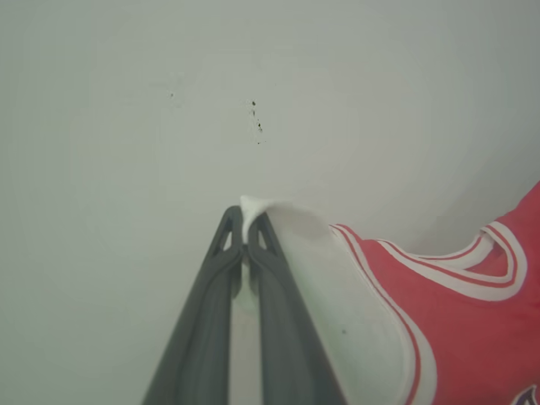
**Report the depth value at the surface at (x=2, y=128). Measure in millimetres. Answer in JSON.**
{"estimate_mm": 296}

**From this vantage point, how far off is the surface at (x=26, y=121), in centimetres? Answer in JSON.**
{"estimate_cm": 30.2}

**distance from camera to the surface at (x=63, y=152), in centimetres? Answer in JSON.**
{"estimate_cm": 32.0}

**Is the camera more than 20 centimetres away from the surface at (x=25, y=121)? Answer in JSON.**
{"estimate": true}

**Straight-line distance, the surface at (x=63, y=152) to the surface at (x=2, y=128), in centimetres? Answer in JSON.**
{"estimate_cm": 7.2}

